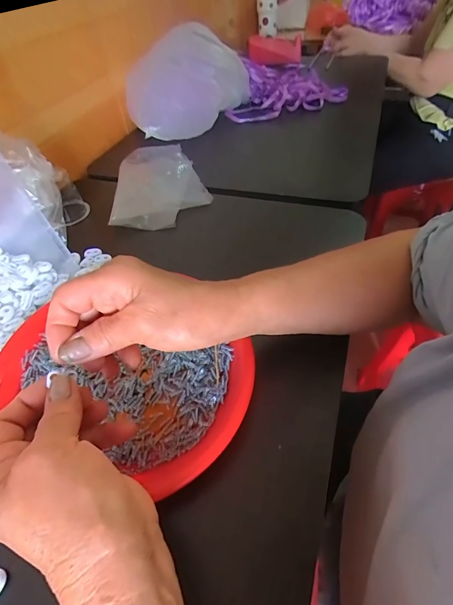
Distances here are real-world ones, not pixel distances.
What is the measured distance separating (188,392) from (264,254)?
1.167 ft

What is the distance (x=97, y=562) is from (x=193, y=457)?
0.370 feet

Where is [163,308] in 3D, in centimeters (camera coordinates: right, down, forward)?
(-3.9, 0.4, 21.3)

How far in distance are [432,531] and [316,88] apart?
2.626ft

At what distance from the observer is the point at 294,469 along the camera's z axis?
0.356m

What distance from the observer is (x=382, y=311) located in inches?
11.78

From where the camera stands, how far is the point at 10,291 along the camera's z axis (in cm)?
38.4

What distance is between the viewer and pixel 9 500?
16.0cm

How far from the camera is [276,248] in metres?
0.584

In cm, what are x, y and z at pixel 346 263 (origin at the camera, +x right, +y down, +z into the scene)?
(11.0, -3.6, 31.4)

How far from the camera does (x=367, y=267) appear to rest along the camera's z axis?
31.2 cm

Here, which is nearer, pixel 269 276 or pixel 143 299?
pixel 143 299

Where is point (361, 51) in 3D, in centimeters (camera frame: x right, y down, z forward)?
(40.4, -74.8, 102.1)

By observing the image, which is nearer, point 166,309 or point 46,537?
point 46,537

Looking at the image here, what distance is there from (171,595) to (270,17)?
4.974 ft

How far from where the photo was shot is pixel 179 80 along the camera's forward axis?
23.88 inches

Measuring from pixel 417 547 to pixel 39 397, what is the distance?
0.816 ft

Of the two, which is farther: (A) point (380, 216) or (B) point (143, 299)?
(A) point (380, 216)

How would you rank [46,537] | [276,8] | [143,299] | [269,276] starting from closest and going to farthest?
[46,537]
[143,299]
[269,276]
[276,8]

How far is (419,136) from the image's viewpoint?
1018 mm

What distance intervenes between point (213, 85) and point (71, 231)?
36.8cm

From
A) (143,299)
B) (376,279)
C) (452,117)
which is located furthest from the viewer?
(452,117)

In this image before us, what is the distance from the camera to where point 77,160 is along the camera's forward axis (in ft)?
2.013
